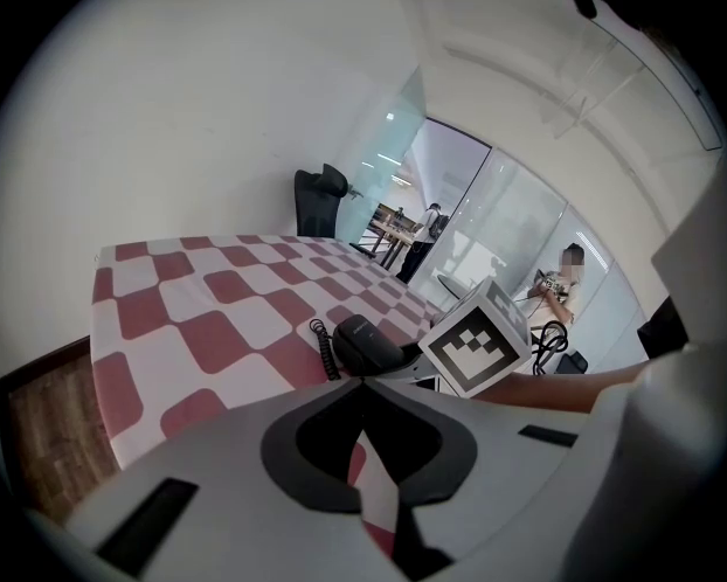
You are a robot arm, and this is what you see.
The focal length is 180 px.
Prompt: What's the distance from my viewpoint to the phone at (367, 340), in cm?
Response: 22.2

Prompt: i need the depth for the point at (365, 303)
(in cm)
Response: 42.5

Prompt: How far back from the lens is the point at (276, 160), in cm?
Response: 79.8

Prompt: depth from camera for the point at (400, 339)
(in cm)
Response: 36.6

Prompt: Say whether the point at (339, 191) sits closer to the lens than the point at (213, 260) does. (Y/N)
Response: N.

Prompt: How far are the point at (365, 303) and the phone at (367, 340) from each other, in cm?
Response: 20.6

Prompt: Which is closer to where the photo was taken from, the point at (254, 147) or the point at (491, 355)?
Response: point at (491, 355)

